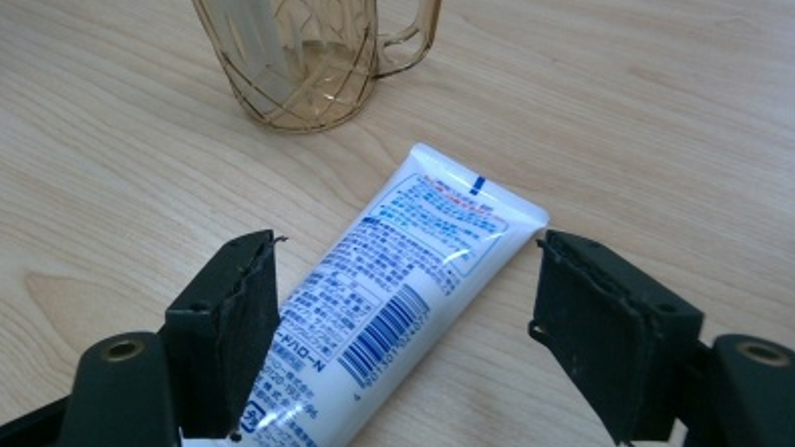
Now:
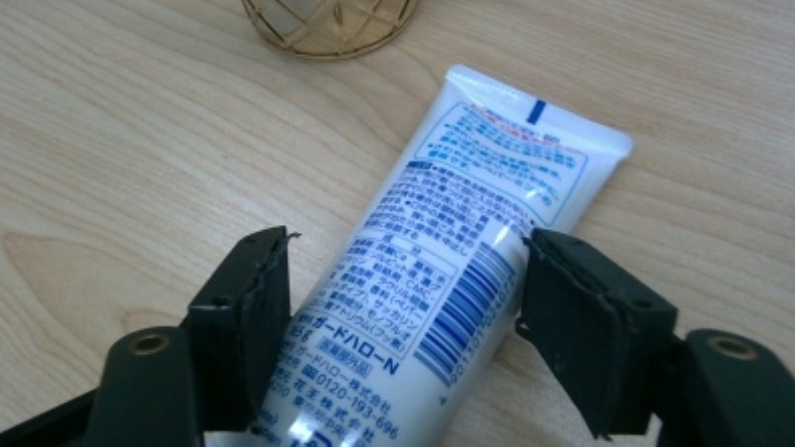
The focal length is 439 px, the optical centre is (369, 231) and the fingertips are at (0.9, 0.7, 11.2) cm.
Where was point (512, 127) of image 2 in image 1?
[455, 196]
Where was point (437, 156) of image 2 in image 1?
[385, 215]
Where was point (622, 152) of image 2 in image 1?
[541, 223]
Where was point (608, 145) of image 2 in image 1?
[530, 217]
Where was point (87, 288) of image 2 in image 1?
[95, 319]
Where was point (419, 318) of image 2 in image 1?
[346, 334]
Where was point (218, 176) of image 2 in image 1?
[207, 227]
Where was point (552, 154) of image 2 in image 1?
[480, 220]
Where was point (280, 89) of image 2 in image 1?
[260, 156]
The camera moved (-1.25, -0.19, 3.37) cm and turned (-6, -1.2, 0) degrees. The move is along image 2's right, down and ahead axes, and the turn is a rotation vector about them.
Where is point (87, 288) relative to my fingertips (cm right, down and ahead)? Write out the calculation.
Match in image 1: (95, 319)
Lens distortion: small
With the camera's turn undone = (95, 319) rotated by (6, 1.2, 0) degrees = (112, 271)
Shift in x = 112 - 87 = 25 px
Pixels from centre = 112 - 369 = -257 px
Depth = (focal length * move right - pixels from centre * move ahead) / shift = (439 * (-1.25) - (-257) * 3.37) / 25 = (-548.75 - (-866.09)) / 25 = 317.34 / 25 = 12.7 cm
Right of the camera = (x - centre x) * depth / focal length = (87 - 369) * 12.7 / 439 = -8.2 cm
Down from the camera = (y - centre y) * depth / focal length = (288 - 231) * 12.7 / 439 = 1.6 cm
Offset = (right, down, depth) - fingertips = (-8.2, 1.6, 12.7) - (0.9, 0.7, 11.2) = (-9.1, 0.9, 1.5) cm
Between the fingers? no
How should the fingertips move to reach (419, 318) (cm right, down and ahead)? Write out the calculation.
Match in image 1: (346, 334)
Lens distortion: small
With the camera's turn undone = (346, 334) rotated by (6, 1.2, 0) degrees = (356, 286)
Shift in x = 356 - 419 = -63 px
Pixels from centre = 356 - 369 = -13 px
Depth = (focal length * move right - pixels from centre * move ahead) / shift = (439 * (-1.25) - (-13) * 3.37) / (-63) = (-548.75 - (-43.81)) / (-63) = -504.94 / (-63) = 8.0 cm
Right of the camera = (x - centre x) * depth / focal length = (419 - 369) * 8.0 / 439 = 0.9 cm
Down from the camera = (y - centre y) * depth / focal length = (318 - 231) * 8.0 / 439 = 1.6 cm
Offset = (right, down, depth) - fingertips = (0.9, 1.6, 8.0) - (0.9, 0.7, 11.2) = (0.0, 0.9, -3.2) cm
Between the fingers? maybe
